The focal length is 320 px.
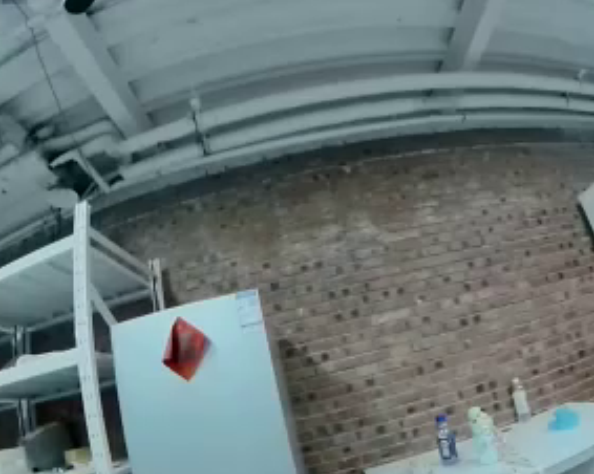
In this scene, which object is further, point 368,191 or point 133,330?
point 368,191

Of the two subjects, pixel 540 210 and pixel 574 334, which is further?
pixel 540 210

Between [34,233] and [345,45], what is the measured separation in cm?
221.3

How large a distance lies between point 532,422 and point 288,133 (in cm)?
194.3

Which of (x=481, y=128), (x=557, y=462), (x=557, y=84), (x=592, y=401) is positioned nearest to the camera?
(x=557, y=462)

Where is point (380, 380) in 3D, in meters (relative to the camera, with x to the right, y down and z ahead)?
(0.404, 0.664, 1.367)

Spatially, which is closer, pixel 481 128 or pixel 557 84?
pixel 557 84

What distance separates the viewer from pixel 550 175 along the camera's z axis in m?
1.880

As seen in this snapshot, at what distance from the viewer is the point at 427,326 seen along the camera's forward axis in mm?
1474

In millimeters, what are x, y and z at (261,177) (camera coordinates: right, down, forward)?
(-207, -353, 1926)

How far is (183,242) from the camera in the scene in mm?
1769

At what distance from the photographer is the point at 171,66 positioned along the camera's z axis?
5.592 feet

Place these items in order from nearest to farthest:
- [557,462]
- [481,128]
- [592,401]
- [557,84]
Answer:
[557,462] < [592,401] < [557,84] < [481,128]

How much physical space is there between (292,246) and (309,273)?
0.178 metres

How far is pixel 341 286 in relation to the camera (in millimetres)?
1593

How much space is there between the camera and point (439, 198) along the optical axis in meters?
1.803

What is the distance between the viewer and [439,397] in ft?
4.296

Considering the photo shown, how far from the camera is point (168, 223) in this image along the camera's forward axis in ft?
6.020

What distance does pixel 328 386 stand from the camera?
4.491 ft

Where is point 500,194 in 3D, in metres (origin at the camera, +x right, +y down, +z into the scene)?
(1.223, -0.320, 1.810)

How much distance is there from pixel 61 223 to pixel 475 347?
2586mm

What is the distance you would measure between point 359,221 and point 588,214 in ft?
4.907

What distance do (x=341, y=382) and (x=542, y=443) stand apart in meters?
0.916
